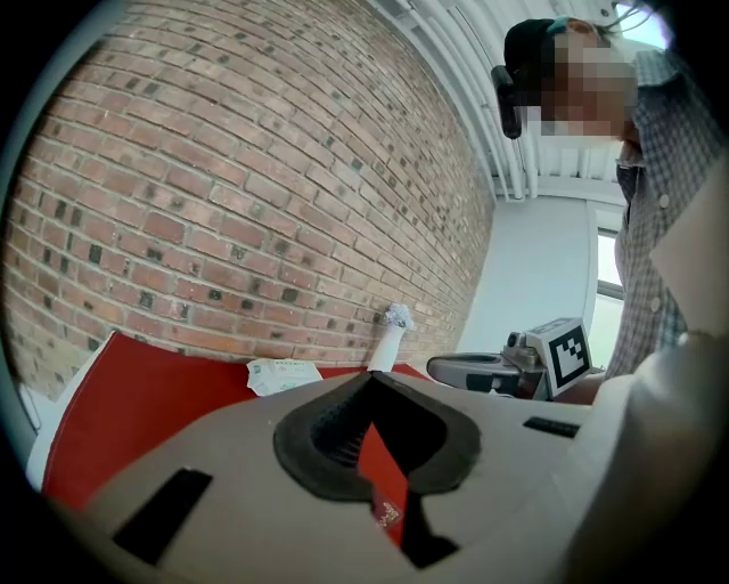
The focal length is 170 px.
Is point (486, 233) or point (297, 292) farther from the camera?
point (486, 233)

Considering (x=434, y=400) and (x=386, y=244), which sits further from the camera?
(x=386, y=244)

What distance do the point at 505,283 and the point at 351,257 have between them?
164.5 centimetres

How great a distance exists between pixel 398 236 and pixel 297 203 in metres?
0.418

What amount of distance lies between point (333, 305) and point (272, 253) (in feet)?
0.827

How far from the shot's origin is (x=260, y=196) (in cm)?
35.5

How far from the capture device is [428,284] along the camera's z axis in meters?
0.937

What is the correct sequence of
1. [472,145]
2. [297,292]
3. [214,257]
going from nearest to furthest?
[214,257] < [297,292] < [472,145]

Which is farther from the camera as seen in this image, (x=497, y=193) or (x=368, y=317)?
(x=497, y=193)

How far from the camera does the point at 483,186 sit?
4.191ft

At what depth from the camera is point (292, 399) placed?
6.5cm

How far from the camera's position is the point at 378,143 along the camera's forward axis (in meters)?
0.524

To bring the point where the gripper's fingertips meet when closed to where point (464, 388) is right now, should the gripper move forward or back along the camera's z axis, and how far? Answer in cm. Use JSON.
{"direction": "forward", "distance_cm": 4.9}

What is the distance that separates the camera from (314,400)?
6.6 cm

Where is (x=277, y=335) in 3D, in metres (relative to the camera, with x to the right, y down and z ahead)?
(-0.268, 0.140, 0.463)

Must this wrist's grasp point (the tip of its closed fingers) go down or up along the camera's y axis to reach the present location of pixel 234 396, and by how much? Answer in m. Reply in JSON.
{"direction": "down", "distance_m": 0.182}

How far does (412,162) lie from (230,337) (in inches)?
36.82

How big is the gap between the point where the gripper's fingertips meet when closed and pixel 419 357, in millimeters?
1108

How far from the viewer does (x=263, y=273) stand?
407 millimetres

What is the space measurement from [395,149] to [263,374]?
0.877m

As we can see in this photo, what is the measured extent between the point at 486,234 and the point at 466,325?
0.967 m

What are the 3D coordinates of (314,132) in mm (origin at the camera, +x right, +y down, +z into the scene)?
(-154, -452, 385)

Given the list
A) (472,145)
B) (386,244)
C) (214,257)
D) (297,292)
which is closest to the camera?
(214,257)

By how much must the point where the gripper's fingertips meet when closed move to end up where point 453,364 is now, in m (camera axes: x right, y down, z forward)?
(0.088, 0.032, 0.062)

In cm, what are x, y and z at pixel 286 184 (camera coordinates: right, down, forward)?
(-21.5, -27.5, 38.6)

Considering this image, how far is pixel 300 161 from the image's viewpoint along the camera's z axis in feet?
1.275

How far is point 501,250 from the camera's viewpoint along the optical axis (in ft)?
4.949
